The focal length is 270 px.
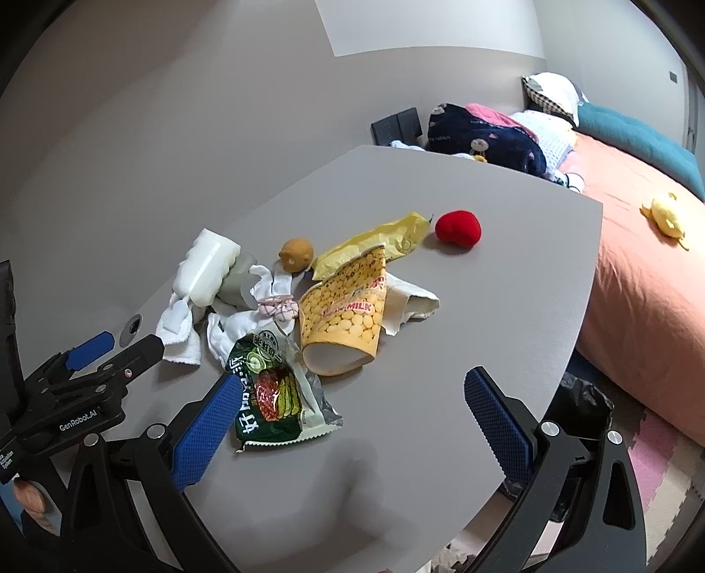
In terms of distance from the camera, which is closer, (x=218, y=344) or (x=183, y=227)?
(x=218, y=344)

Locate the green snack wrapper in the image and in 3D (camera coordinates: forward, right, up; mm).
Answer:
[269,396], at (183, -61, -73)

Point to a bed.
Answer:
[638, 264]

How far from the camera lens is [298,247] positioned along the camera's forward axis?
28.3cm

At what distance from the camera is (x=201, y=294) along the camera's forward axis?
23.1 centimetres

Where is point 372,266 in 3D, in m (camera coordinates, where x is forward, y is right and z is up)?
(0.201, 0.015, 0.022)

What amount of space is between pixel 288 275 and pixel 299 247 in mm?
35

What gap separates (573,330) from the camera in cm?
16.8

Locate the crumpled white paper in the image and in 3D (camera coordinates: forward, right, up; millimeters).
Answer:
[414,303], at (208, 48, -6)

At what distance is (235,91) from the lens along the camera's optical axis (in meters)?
0.318

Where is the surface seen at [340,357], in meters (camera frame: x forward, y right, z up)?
(0.186, -0.008, -0.042)

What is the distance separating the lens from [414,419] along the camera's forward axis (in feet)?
0.554

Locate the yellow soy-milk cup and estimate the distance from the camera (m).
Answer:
(344,318), 0.175 m

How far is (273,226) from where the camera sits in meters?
0.387

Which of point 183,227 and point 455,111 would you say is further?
point 455,111

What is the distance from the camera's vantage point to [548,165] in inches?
22.88

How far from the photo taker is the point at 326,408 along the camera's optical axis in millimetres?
172

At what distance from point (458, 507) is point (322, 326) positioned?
15.2cm

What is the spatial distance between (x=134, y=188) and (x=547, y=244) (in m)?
0.554

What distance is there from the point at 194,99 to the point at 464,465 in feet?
1.770

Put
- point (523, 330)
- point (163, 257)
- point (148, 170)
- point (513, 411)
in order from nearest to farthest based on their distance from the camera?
point (513, 411)
point (523, 330)
point (148, 170)
point (163, 257)
